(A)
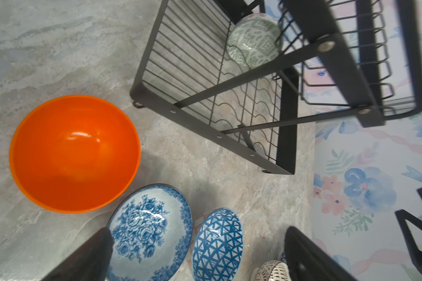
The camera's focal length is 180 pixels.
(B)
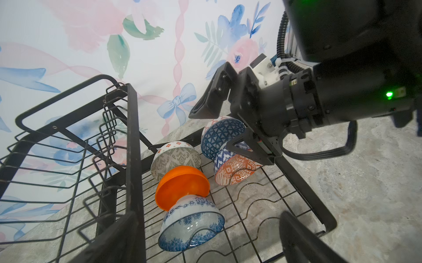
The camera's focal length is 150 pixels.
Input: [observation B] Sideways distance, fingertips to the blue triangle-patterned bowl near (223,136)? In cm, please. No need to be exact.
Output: right 3
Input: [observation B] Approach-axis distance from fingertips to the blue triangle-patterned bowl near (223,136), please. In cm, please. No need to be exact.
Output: 21
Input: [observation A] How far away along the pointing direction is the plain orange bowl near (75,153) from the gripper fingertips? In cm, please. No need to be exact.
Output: 12
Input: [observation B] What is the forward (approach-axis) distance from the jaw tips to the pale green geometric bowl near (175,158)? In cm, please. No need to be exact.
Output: 20
